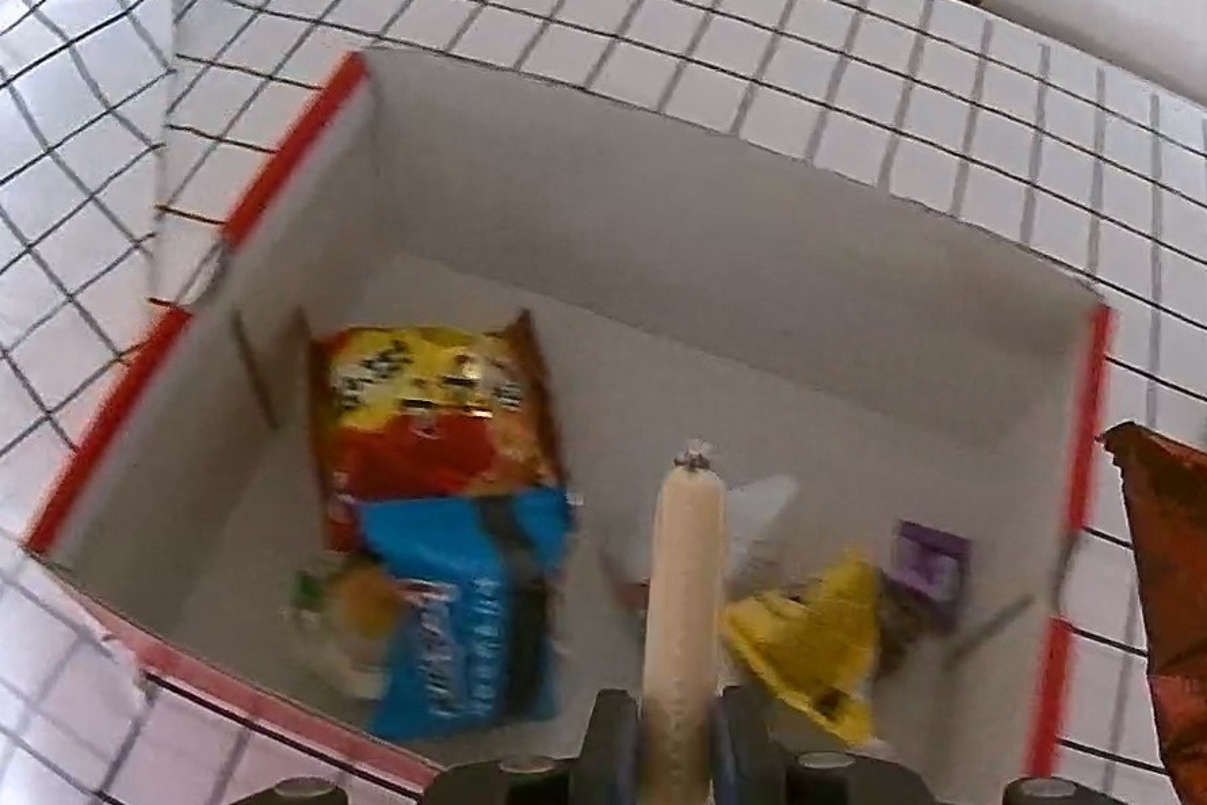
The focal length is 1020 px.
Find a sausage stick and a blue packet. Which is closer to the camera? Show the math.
Sausage stick: pixel (694, 502), depth: about 14.1 cm
Blue packet: pixel (476, 569), depth: about 27.9 cm
Depths: 14.1 < 27.9
Answer: sausage stick
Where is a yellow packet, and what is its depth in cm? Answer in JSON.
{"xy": [806, 643], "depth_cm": 30.4}
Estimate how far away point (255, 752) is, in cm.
31.2
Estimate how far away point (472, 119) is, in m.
0.338
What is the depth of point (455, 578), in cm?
27.8
